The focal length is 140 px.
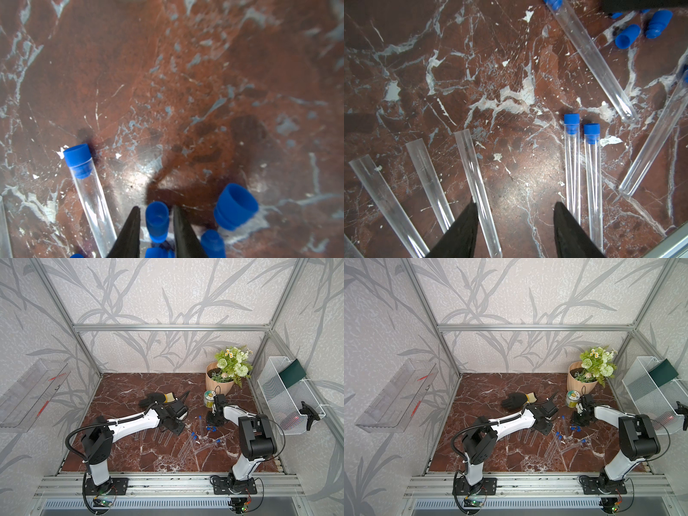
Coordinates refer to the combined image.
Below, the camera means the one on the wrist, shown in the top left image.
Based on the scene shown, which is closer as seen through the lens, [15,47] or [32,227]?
[15,47]

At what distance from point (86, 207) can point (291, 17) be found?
15.2 cm

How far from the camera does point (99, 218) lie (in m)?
0.110

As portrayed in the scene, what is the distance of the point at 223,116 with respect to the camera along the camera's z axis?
0.076m

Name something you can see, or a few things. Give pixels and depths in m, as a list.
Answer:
- red-brown marble desk (177,78): 0.076 m
- capped test tube (92,201): 0.105 m

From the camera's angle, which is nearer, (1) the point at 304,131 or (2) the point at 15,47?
(1) the point at 304,131

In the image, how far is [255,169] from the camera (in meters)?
0.080

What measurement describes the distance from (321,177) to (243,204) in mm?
36

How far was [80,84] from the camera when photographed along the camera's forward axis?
0.290 feet

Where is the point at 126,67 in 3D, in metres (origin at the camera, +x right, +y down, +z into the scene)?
(-0.026, -0.033, 0.080)

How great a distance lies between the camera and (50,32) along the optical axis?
0.275 feet

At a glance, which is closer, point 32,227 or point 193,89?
point 193,89

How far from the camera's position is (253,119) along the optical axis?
7.4 cm

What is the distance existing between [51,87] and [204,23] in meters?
0.104

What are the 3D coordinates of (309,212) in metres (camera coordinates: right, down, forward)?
(0.067, 0.038, 0.080)

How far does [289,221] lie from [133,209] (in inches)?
3.31

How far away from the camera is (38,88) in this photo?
9.7 cm

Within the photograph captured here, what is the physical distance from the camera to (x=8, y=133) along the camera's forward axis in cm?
11.7
